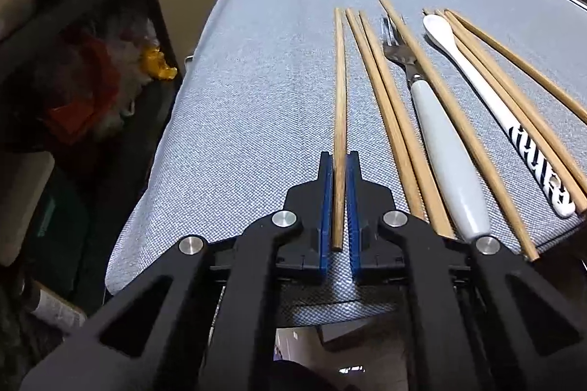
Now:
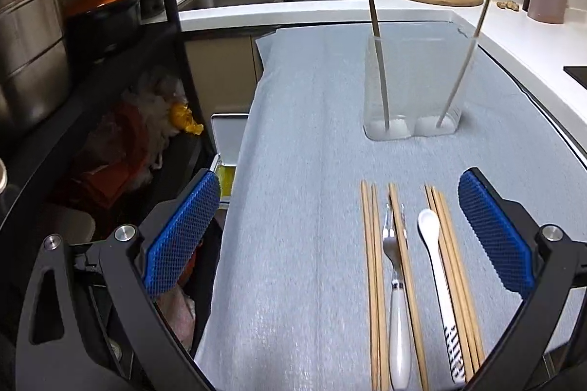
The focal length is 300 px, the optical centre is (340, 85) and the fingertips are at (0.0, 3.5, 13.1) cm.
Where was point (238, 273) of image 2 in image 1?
[185, 101]
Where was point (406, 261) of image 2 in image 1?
[422, 56]
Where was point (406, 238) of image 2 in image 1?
[413, 40]
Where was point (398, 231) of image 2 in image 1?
[401, 33]
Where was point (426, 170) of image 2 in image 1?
[419, 4]
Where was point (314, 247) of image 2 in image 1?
[290, 60]
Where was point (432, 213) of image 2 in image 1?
[439, 19]
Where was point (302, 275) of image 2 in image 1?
[273, 88]
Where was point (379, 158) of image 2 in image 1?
out of view
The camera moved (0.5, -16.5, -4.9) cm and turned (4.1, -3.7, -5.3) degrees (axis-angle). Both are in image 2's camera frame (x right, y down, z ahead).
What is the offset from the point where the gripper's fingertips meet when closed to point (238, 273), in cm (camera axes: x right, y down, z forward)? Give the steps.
Match in image 1: (185, 101)
Lens distortion: too large to triangulate
Depth ≈ 23.4 cm
Right of the camera ≈ -9.8 cm
Down from the camera ≈ 17.9 cm
Offset = (right, down, depth) - fingertips = (-9.8, 17.9, 23.4) - (0.0, 3.5, 13.1) = (-9.8, 14.4, 10.3) cm
Between the fingers? no
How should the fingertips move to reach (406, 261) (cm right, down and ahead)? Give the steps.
Match in image 1: (422, 56)
Lens distortion: too large to triangulate
Depth ≈ 23.8 cm
Right of the camera ≈ 6.1 cm
Down from the camera ≈ 16.3 cm
Offset = (right, down, depth) - fingertips = (6.1, 16.3, 23.8) - (0.0, 3.5, 13.1) = (6.1, 12.8, 10.7) cm
Between the fingers? no
